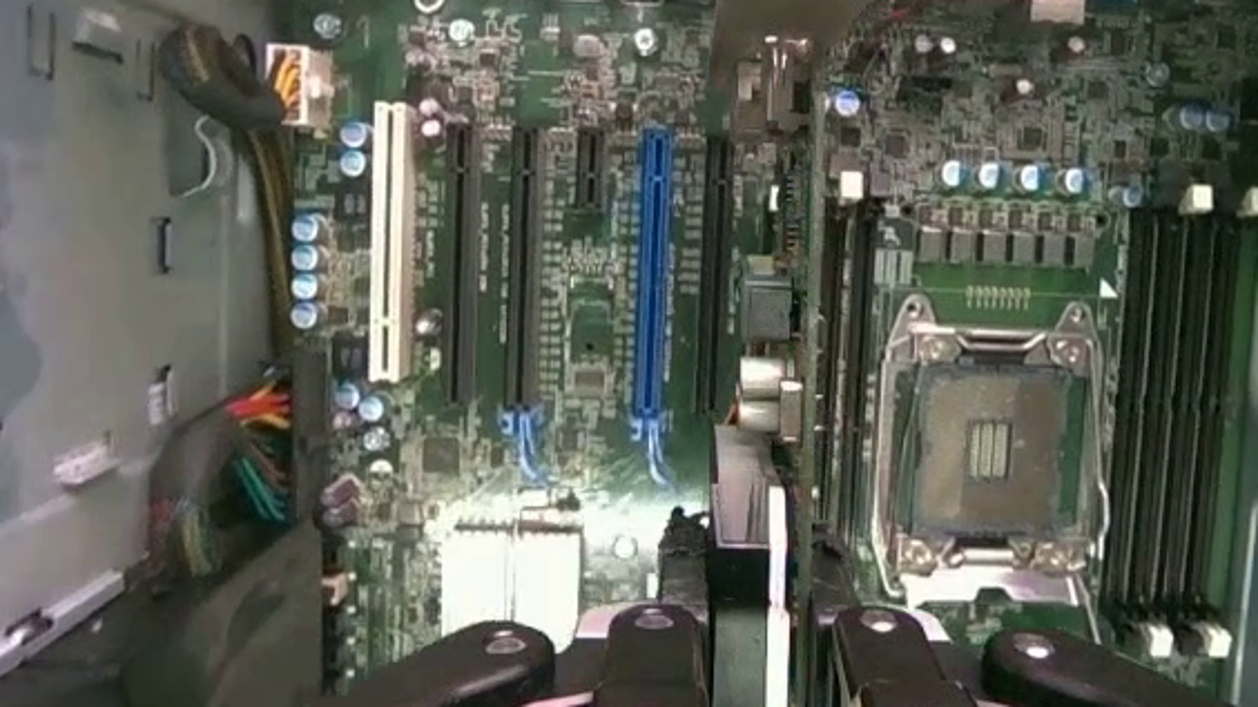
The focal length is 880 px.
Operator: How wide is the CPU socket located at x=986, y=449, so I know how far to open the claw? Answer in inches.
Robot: Approx. 3.1 inches.
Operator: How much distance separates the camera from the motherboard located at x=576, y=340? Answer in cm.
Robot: Approx. 28.6 centimetres.
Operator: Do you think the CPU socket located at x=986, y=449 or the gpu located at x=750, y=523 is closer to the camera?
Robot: The gpu.
